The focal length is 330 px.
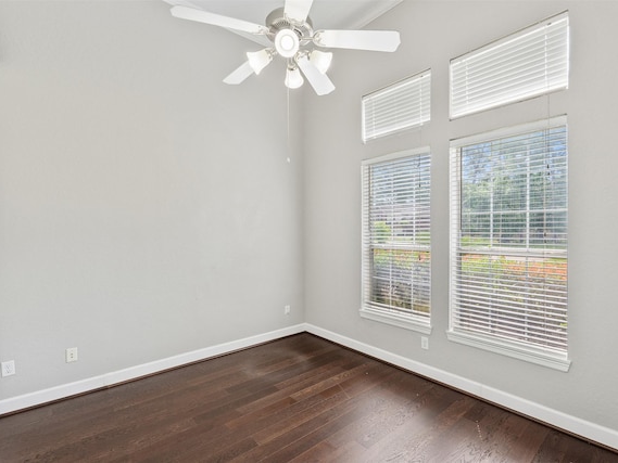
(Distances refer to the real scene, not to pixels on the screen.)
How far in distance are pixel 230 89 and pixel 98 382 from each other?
311cm

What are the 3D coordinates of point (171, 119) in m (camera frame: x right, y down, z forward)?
(-1.34, -1.09, 3.23)

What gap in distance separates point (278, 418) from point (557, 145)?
9.06 ft

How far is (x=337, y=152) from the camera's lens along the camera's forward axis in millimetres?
3844

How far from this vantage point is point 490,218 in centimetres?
257

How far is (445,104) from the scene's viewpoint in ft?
9.20

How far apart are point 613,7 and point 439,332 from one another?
2558mm

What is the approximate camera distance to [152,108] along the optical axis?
3125mm

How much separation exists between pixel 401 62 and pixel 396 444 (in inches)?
126

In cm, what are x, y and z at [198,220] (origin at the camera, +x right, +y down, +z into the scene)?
(-115, -11, 342)

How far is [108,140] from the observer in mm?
2892

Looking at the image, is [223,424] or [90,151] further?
[90,151]

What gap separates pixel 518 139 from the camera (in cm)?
239

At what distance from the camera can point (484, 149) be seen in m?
2.59

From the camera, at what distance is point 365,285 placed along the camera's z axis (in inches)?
142

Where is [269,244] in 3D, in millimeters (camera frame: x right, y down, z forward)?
(-472, 158, 4000)

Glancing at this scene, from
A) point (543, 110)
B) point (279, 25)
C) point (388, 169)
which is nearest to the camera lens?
point (279, 25)

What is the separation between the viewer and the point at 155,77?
3136 mm

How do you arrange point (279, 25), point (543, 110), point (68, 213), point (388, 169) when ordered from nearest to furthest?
point (279, 25), point (543, 110), point (68, 213), point (388, 169)

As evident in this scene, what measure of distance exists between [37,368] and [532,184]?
13.1 feet

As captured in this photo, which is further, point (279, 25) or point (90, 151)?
point (90, 151)

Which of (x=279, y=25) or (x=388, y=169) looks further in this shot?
(x=388, y=169)

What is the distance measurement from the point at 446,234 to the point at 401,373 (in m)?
1.38
